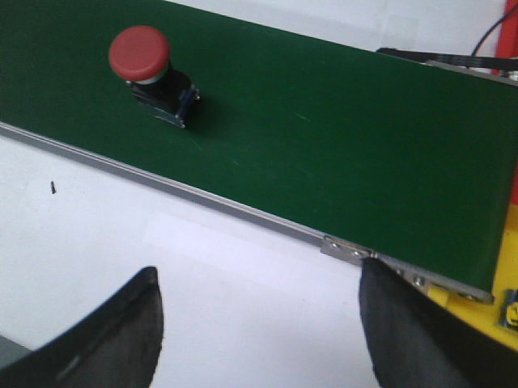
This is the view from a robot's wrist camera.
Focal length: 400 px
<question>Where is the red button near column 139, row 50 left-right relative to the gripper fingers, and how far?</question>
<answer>left 7.3 cm</answer>
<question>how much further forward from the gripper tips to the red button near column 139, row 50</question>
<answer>15.0 cm</answer>
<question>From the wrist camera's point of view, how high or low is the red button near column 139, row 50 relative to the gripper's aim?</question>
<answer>up 6.2 cm</answer>
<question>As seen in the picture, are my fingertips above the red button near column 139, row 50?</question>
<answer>no</answer>
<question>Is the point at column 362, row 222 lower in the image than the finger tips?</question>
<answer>no</answer>
